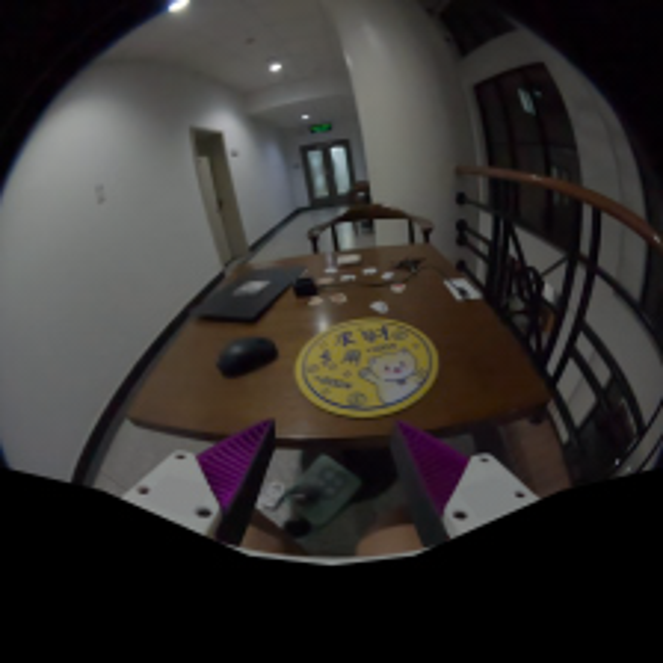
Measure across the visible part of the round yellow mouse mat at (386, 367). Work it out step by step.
Actual size: about 21.3 cm
Endpoints: (297, 367), (436, 367)
Size in pixels = 436 - 297 = 139 px
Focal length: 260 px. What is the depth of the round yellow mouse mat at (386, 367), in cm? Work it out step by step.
Distance = focal length * actual size / size in pixels = 260 * 21.3 / 139 = 39.8 cm
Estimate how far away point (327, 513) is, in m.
0.805
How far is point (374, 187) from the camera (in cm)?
171.0
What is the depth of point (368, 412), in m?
0.311
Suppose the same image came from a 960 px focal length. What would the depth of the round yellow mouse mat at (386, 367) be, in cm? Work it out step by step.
Distance = focal length * actual size / size in pixels = 960 * 21.3 / 139 = 147.1 cm
